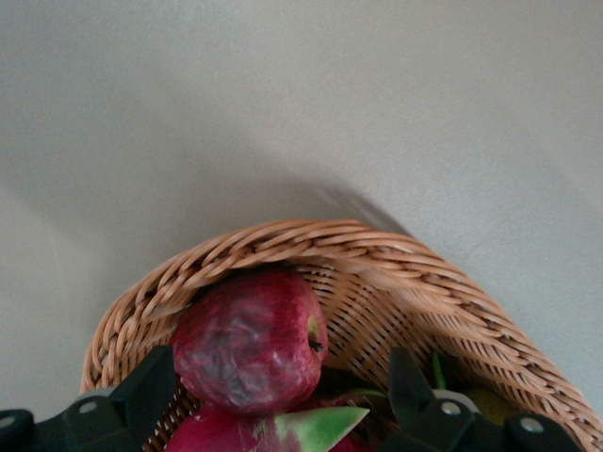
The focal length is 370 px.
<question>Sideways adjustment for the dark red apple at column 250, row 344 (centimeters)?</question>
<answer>left 1.4</answer>
